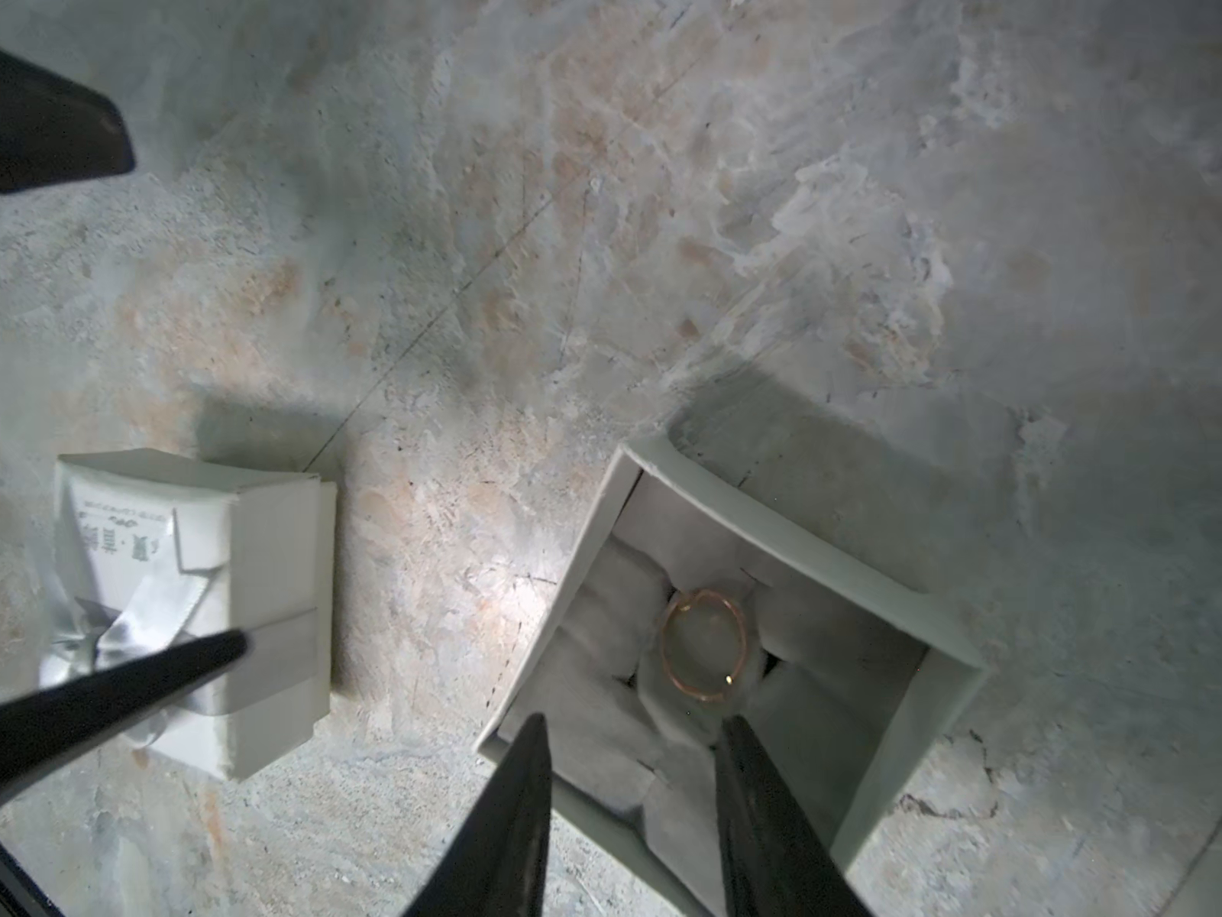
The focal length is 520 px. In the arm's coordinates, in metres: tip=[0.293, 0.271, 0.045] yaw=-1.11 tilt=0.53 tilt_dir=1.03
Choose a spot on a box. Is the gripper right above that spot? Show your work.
Box: pixel (884, 685)
Where the gripper would land: (653, 697)
Gap right in the image ~ 0.046 m
Gap up in the image ~ 0.007 m
Image right, in the arm's axes = (cos(yaw), sin(yaw)) = (cos(-1.11), sin(-1.11)) = (0.445, -0.896)
Image up, in the arm's axes = (-sin(yaw), cos(yaw)) = (0.896, 0.445)
Move = gap right * image right + gap up * image up = 0.046 * (0.445, -0.896) + 0.007 * (0.896, 0.445) = (0.027, -0.038) m
Target = tip + move = (0.293, 0.271) + (0.027, -0.038) = (0.320, 0.233) m
Distance to move = sqrt(0.027**2 + (-0.038)**2) = 0.047 m
Lined up (within 0.02 m)? 0.047 >= 0.02, so no
